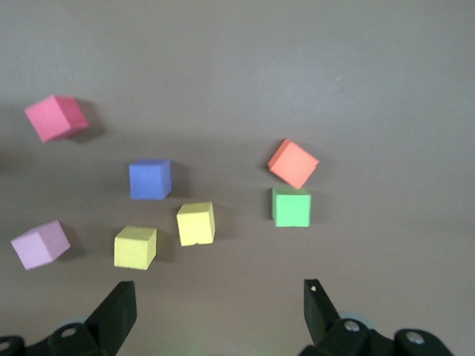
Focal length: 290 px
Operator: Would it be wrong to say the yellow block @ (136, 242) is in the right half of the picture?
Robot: Yes.
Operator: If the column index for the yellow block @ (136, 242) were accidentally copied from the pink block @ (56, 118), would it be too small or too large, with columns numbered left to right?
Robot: Too small.
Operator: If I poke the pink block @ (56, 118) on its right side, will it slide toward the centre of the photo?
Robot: No.
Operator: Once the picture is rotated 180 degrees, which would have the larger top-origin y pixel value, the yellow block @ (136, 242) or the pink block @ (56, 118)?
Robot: The pink block.
